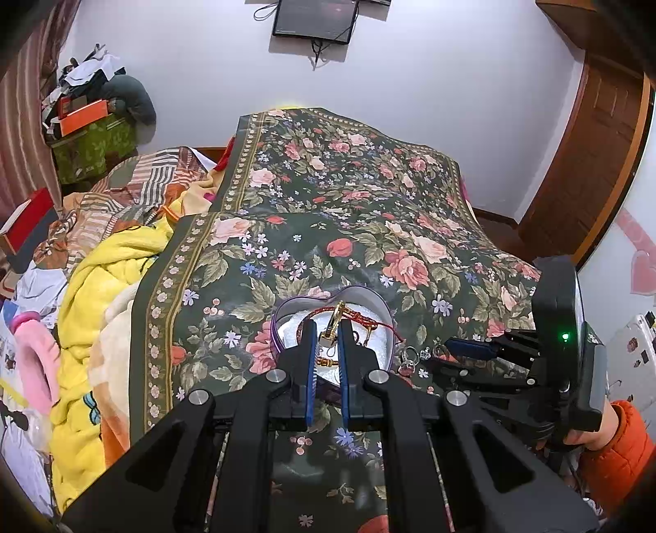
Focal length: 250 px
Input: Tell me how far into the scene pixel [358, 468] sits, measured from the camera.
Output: The estimated depth of pixel [358, 468] from the camera is 5.3 in.
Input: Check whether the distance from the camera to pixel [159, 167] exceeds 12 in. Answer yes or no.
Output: yes
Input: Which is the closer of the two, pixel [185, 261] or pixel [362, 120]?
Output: Of the two, pixel [185, 261] and pixel [362, 120], the one nearest the camera is pixel [185, 261].
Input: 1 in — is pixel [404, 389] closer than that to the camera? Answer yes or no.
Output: no
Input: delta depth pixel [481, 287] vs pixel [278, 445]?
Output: Seen from the camera, pixel [481, 287] lies further off than pixel [278, 445] by about 5.7 in.
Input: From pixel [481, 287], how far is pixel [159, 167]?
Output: As the crow flies, pixel [481, 287] to pixel [159, 167] is 39.1 in.
